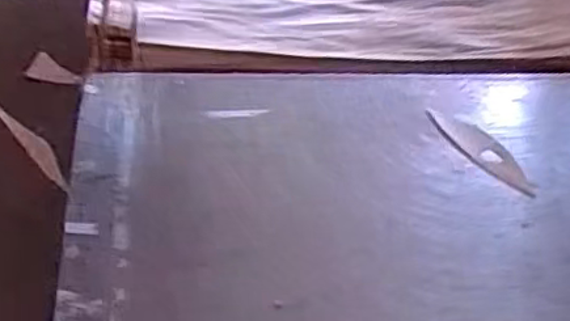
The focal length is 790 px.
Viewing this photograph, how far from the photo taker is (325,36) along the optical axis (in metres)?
1.670

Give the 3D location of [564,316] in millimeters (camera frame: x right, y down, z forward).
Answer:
(279, 156, 777)

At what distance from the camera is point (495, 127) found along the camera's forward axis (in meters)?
1.002

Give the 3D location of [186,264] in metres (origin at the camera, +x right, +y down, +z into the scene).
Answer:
(-0.100, 0.106, 0.816)

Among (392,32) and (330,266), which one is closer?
(330,266)

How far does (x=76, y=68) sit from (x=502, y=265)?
1.665 meters

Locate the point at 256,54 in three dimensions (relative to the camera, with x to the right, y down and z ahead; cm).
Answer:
(-5.8, -21.6, 160.7)

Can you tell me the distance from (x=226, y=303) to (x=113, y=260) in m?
0.132

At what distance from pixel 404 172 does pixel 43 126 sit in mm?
1396

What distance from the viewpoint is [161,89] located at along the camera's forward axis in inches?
40.44

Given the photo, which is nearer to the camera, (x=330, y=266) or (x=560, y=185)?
(x=330, y=266)

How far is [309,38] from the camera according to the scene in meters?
1.662

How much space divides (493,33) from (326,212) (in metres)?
0.993

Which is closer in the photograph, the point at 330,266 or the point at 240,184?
the point at 330,266

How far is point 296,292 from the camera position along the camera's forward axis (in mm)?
787

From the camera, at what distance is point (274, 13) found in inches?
66.62

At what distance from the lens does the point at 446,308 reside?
0.777m

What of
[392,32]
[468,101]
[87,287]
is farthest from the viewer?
[392,32]

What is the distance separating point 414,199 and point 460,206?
0.177 feet

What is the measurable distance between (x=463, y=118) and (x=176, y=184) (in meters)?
0.382

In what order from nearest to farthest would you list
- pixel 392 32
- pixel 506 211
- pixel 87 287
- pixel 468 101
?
1. pixel 87 287
2. pixel 506 211
3. pixel 468 101
4. pixel 392 32

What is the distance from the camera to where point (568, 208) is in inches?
35.12

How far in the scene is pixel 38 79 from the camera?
7.346ft
